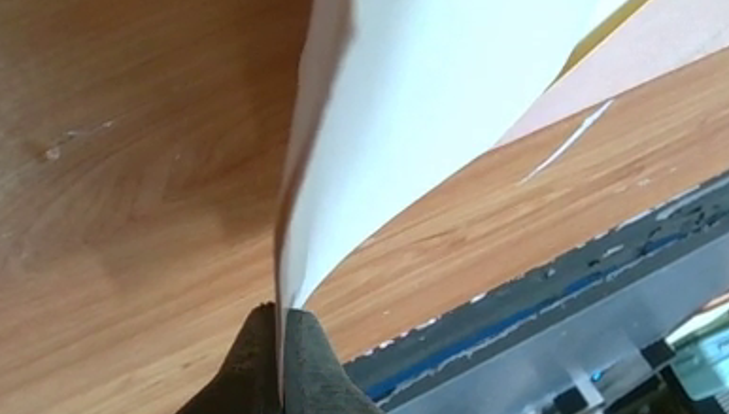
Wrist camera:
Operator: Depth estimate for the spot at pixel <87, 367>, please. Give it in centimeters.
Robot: 18.7 cm
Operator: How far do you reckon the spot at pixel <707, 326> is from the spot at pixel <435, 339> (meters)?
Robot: 0.745 m
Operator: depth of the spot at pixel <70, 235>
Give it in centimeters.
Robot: 13.5 cm
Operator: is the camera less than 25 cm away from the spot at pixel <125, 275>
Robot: yes
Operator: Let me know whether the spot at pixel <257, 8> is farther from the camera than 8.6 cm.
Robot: yes
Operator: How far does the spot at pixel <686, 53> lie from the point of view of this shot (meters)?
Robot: 0.212 m
